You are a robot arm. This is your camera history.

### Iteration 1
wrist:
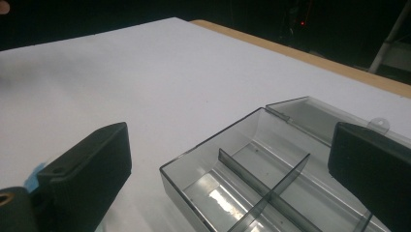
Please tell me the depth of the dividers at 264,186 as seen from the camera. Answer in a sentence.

Looking through the camera, the dividers at 264,186 are about 6.9 inches away.

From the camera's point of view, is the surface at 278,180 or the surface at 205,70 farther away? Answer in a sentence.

Of the surface at 205,70 and the surface at 278,180, the one with the larger depth is the surface at 205,70.

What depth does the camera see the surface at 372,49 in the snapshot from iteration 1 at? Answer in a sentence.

The distance between the camera and the surface at 372,49 in the snapshot from iteration 1 comes out to 59.8 inches.


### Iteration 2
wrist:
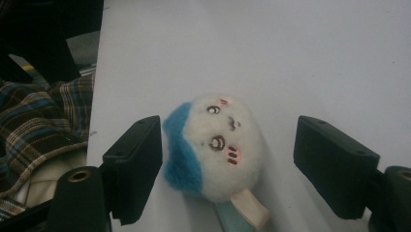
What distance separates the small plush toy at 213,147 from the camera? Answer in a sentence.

Looking through the camera, the small plush toy at 213,147 is about 4.1 inches away.

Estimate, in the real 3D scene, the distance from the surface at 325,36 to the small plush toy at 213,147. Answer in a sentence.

Going straight from the surface at 325,36 to the small plush toy at 213,147 covers 6.6 inches.

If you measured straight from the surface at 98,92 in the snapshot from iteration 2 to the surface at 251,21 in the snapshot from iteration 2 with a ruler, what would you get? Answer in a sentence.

Going straight from the surface at 98,92 in the snapshot from iteration 2 to the surface at 251,21 in the snapshot from iteration 2 covers 6.6 inches.


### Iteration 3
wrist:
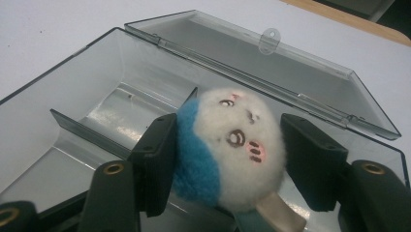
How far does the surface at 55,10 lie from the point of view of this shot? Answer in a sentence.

From the lens, the surface at 55,10 is about 8.0 inches away.

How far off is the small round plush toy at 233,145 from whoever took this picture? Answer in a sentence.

The range from the camera to the small round plush toy at 233,145 is 2.9 inches.

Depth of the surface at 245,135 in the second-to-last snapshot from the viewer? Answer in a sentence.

Seen from the camera, the surface at 245,135 in the second-to-last snapshot lies at a depth of 4.3 inches.

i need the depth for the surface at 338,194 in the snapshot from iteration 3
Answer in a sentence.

In camera coordinates, the surface at 338,194 in the snapshot from iteration 3 has a depth of 2.7 inches.

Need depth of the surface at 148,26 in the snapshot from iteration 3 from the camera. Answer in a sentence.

The surface at 148,26 in the snapshot from iteration 3 appears at a camera distance of 8.1 inches.

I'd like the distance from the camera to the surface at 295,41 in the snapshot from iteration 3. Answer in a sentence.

The surface at 295,41 in the snapshot from iteration 3 appears at a camera distance of 9.5 inches.

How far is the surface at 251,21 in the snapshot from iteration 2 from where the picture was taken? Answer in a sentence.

Judging by eye, the surface at 251,21 in the snapshot from iteration 2 is 8.7 inches from the camera.

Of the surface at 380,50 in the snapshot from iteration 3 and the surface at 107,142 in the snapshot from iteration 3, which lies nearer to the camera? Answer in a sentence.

Depth-wise, of the surface at 380,50 in the snapshot from iteration 3 and the surface at 107,142 in the snapshot from iteration 3, the nearer is the surface at 107,142 in the snapshot from iteration 3.

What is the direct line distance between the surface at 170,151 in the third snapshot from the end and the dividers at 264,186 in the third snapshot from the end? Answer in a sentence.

Between the surface at 170,151 in the third snapshot from the end and the dividers at 264,186 in the third snapshot from the end, the distance is 4.1 inches.

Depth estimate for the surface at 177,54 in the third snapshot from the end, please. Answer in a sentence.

Seen from the camera, the surface at 177,54 in the third snapshot from the end lies at a depth of 17.1 inches.

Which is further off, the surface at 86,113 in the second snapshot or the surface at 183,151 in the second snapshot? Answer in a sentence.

Between the surface at 86,113 in the second snapshot and the surface at 183,151 in the second snapshot, the greater distance from the camera belongs to the surface at 86,113 in the second snapshot.

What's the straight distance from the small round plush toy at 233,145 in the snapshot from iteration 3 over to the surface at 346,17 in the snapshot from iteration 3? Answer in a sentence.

The estimated distance from the surface at 346,17 in the snapshot from iteration 3 to the small round plush toy at 233,145 in the snapshot from iteration 3 is 15.1 inches.

